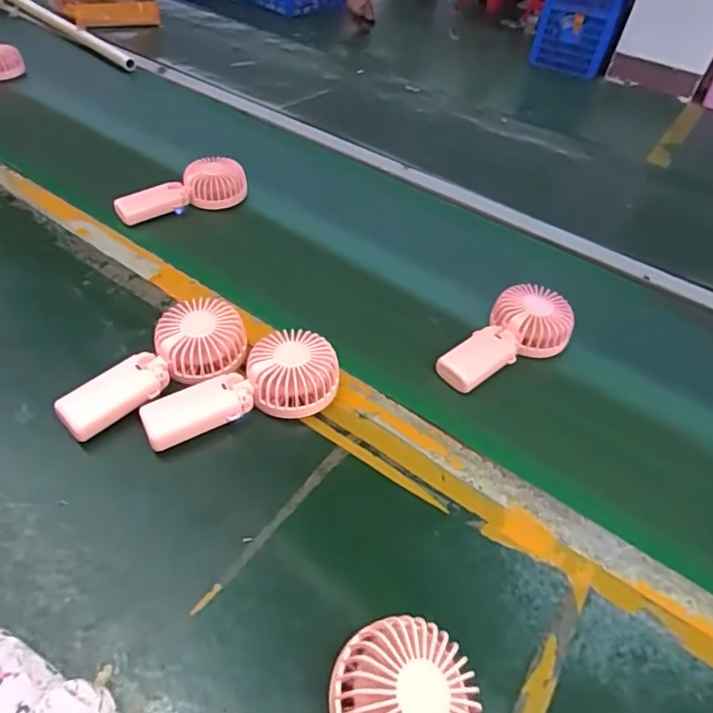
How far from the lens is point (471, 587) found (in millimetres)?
452

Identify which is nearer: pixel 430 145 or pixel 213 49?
pixel 430 145

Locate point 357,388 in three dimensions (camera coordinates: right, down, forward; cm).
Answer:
(0.1, 2.9, 57.8)

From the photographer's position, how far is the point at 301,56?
1.222 metres

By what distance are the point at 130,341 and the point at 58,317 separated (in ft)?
0.285

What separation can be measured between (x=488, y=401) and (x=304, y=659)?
301 millimetres

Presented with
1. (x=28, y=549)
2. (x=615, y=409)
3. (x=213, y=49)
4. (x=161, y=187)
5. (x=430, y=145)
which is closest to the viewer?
(x=28, y=549)

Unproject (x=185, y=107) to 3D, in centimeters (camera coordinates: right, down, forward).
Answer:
(-31.6, -46.3, 98.2)

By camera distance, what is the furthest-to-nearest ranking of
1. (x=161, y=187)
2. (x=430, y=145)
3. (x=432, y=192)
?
1. (x=430, y=145)
2. (x=432, y=192)
3. (x=161, y=187)

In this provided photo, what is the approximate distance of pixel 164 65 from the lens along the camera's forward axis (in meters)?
1.073

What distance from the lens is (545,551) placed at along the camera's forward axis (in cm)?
48.4

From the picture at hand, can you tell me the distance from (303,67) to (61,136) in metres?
0.555

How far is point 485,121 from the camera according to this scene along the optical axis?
109.6 centimetres

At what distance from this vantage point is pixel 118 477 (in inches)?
18.82

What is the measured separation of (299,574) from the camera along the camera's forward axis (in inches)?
17.52

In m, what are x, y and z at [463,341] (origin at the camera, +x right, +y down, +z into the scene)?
(0.116, -0.019, 0.616)

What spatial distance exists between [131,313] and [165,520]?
0.804 feet

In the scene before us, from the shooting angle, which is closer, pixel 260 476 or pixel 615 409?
pixel 260 476

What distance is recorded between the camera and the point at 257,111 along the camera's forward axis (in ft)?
3.268

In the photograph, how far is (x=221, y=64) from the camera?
113.4 cm

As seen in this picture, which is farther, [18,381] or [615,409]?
[615,409]

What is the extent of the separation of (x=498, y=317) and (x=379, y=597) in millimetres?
339

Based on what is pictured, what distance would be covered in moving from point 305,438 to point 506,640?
8.76 inches
